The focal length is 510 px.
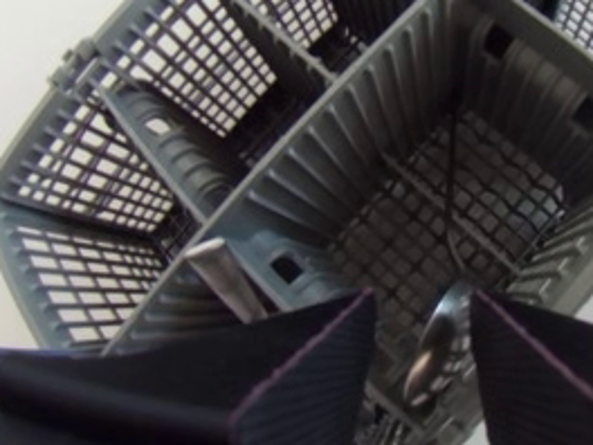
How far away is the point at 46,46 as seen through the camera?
1.030ft

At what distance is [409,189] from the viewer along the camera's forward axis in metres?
0.225

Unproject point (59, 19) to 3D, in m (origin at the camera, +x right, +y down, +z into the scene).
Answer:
(-0.176, -0.134, 0.314)

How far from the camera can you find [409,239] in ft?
0.732

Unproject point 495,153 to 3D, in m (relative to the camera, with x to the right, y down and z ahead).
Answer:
(0.089, -0.031, 0.215)

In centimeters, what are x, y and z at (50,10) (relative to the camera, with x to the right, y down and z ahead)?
(-18.8, -14.4, 31.9)

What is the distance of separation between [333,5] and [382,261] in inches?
4.61

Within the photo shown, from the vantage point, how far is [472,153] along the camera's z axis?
21.8cm

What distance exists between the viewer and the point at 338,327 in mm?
88

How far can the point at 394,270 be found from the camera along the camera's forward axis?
223 mm

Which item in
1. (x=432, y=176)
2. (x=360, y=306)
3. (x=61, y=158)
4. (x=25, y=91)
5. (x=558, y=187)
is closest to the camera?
(x=360, y=306)

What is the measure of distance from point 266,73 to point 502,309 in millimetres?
165

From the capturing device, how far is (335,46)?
23.0 cm

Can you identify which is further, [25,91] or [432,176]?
[25,91]

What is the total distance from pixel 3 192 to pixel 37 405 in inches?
6.00

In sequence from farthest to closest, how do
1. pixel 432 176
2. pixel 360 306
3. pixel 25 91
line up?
1. pixel 25 91
2. pixel 432 176
3. pixel 360 306

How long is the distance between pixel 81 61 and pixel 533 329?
0.503 feet

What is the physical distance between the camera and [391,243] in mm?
225

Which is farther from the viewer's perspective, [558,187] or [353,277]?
[353,277]

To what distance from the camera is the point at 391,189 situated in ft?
0.742

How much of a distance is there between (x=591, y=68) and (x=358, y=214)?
0.411ft

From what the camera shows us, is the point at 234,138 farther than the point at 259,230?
Yes

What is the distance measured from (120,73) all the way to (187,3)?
33 mm
